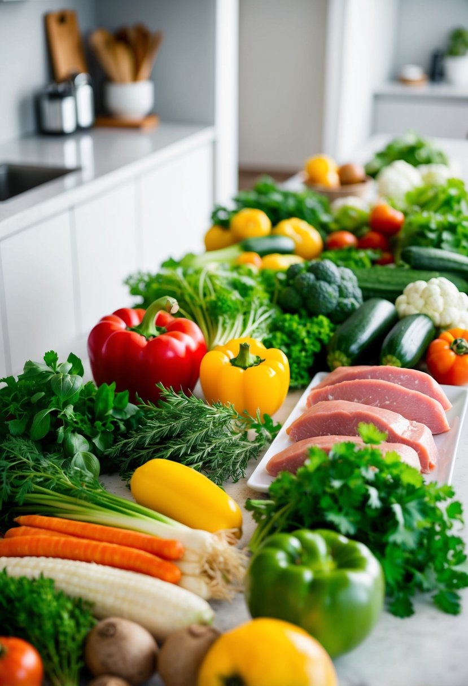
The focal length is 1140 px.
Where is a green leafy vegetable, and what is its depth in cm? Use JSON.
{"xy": [375, 518], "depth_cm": 80.9}
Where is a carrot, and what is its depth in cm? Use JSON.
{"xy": [106, 535], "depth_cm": 82.3}
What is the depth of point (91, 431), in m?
0.927
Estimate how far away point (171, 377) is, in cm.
104.7
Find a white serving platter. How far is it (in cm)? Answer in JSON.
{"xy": [440, 440], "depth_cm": 99.8}
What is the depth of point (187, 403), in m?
0.966
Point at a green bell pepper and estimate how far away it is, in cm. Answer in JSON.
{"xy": [318, 586], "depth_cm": 72.7}
